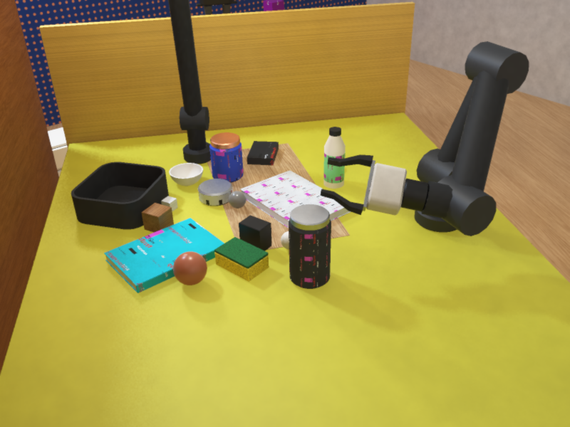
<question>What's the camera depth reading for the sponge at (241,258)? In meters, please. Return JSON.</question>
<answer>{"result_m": 1.18}</answer>
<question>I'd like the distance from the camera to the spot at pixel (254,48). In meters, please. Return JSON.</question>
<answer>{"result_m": 1.74}</answer>
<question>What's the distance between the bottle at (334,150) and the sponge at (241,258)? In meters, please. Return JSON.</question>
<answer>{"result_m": 0.42}</answer>
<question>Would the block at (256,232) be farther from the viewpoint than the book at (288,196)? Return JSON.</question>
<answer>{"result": false}</answer>
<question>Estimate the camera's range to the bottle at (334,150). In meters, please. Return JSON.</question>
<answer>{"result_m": 1.44}</answer>
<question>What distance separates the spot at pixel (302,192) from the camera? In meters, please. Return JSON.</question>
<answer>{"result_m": 1.44}</answer>
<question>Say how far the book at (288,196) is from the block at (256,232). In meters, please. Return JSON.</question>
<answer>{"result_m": 0.22}</answer>
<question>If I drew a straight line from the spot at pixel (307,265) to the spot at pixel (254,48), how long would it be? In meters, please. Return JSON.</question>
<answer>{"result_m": 0.87}</answer>
